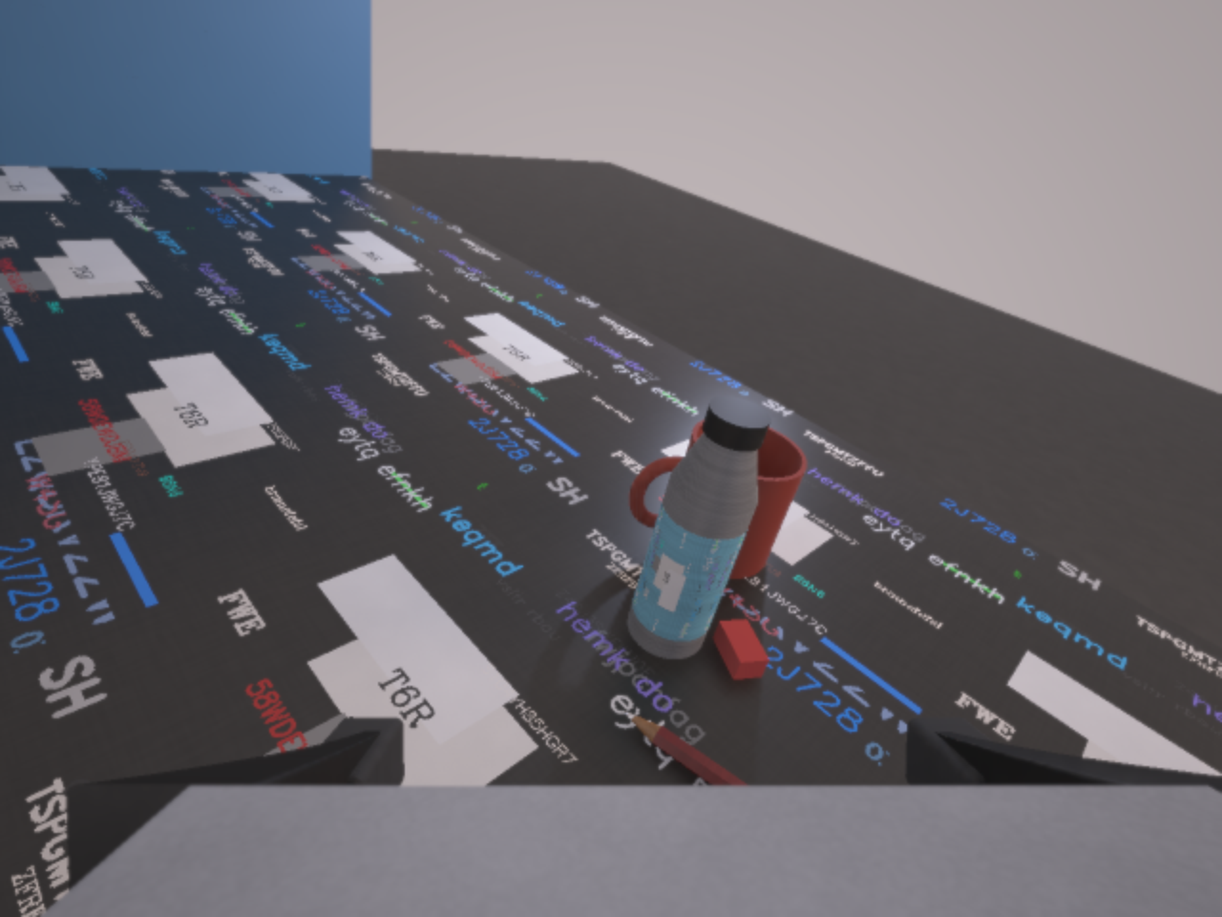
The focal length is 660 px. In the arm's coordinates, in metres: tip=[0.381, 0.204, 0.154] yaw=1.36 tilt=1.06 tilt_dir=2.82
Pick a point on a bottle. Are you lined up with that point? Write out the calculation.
Bottle: pixel (699, 530)
Spot straight below the gripper: below the image
Offset right in the image ≈ 0.056 m
Offset up in the image ≈ 0.182 m
Image right, in the arm's axes = (cos(yaw), sin(yaw)) = (cos(1.36), sin(1.36)) = (0.209, 0.978)
Image up, in the arm's axes = (-sin(yaw), cos(yaw)) = (-0.978, 0.209)
Move = offset right × image right + offset up × image up = 0.056 × (0.209, 0.978) + 0.182 × (-0.978, 0.209) = (-0.166, 0.093) m
New position = tip + move = (0.381, 0.204) + (-0.166, 0.093) = (0.215, 0.297) m
Length of the move = √((-0.166)² + 0.093²) = 0.190 m
Lined up (within 0.02 m)? 0.190 ≥ 0.02, so no
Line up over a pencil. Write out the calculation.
Pencil: pixel (684, 753)
Spot straight below the gripper: below the image
Offset right in the image ≈ 0.063 m
Offset up in the image ≈ 0.118 m
Image right, in the arm's axes = (cos(yaw), sin(yaw)) = (cos(1.36), sin(1.36)) = (0.209, 0.978)
Image up, in the arm's axes = (-sin(yaw), cos(yaw)) = (-0.978, 0.209)
Move = offset right × image right + offset up × image up = 0.063 × (0.209, 0.978) + 0.118 × (-0.978, 0.209) = (-0.102, 0.086) m
New position = tip + move = (0.381, 0.204) + (-0.102, 0.086) = (0.279, 0.290) m
Length of the move = √((-0.102)² + 0.086²) = 0.133 m
Lined up before the move (within 0.02 m)? 0.133 ≥ 0.02, so no
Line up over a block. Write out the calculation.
Block: pixel (741, 650)
Spot straight below the gripper: below the image
Offset right in the image ≈ 0.101 m
Offset up in the image ≈ 0.181 m
Image right, in the arm's axes = (cos(yaw), sin(yaw)) = (cos(1.36), sin(1.36)) = (0.209, 0.978)
Image up, in the arm's axes = (-sin(yaw), cos(yaw)) = (-0.978, 0.209)
Move = offset right × image right + offset up × image up = 0.101 × (0.209, 0.978) + 0.181 × (-0.978, 0.209) = (-0.156, 0.137) m
New position = tip + move = (0.381, 0.204) + (-0.156, 0.137) = (0.225, 0.341) m
Length of the move = √((-0.156)² + 0.137²) = 0.208 m
Lined up before the move (within 0.02 m)? 0.208 ≥ 0.02, so no
